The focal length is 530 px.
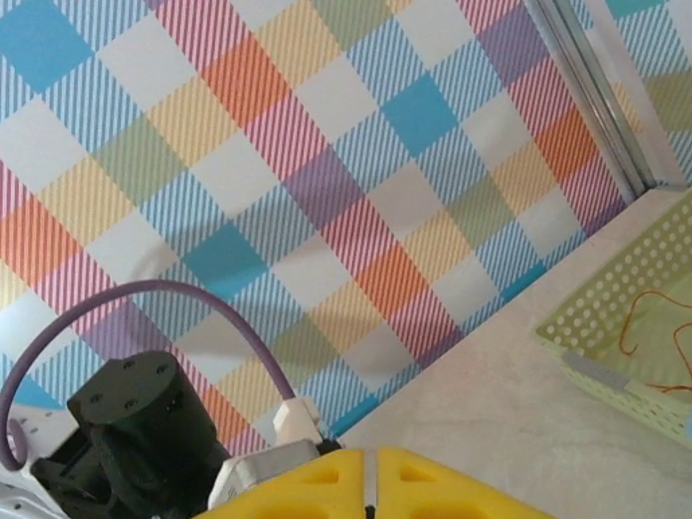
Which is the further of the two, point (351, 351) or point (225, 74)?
point (351, 351)

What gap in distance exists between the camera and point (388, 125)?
0.76 meters

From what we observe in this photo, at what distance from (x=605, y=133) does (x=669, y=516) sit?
1.993 ft

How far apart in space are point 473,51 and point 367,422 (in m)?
0.56

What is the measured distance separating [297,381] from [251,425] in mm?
98

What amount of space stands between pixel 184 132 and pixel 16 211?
0.23 metres

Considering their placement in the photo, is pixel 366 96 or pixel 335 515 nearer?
pixel 335 515

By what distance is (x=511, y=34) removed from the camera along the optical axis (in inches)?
30.24

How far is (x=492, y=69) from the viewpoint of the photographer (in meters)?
0.77

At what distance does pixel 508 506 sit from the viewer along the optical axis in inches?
2.67

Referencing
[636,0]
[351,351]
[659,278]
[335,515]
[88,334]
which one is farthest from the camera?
[351,351]

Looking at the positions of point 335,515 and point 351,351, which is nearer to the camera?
point 335,515

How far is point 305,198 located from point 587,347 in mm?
414

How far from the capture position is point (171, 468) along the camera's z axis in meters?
0.29

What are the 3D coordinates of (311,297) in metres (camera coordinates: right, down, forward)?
(-0.051, 0.057, 0.782)

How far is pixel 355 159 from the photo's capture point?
29.76 inches

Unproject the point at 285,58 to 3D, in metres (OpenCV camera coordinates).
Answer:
(-0.080, -0.266, 0.711)

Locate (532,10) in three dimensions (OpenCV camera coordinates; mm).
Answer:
(271, -361, 765)

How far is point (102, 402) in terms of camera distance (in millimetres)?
290

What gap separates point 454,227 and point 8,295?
62.6cm

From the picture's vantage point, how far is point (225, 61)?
0.70 m

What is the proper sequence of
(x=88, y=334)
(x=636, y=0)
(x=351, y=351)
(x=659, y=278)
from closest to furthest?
(x=659, y=278) < (x=636, y=0) < (x=88, y=334) < (x=351, y=351)

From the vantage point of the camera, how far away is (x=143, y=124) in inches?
27.27
